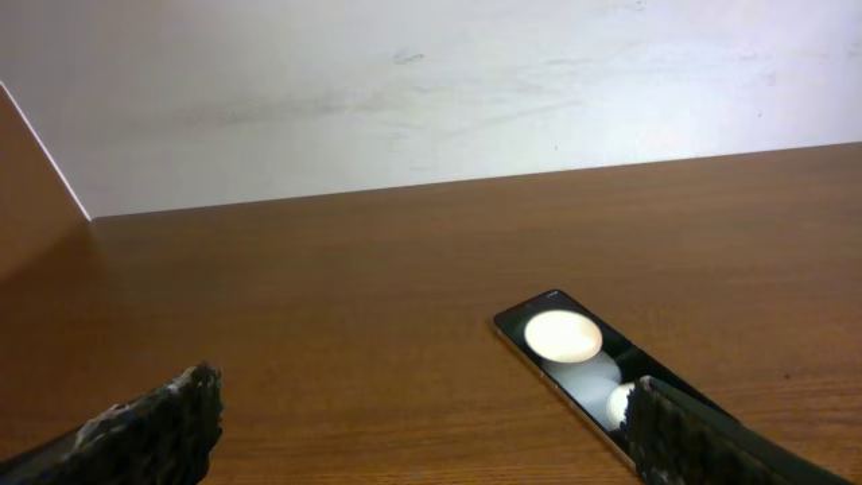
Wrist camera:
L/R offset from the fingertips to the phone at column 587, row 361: 11.0 centimetres to the right
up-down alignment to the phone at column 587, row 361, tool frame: 13.8 centimetres down
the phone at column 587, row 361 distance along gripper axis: 16.9 centimetres
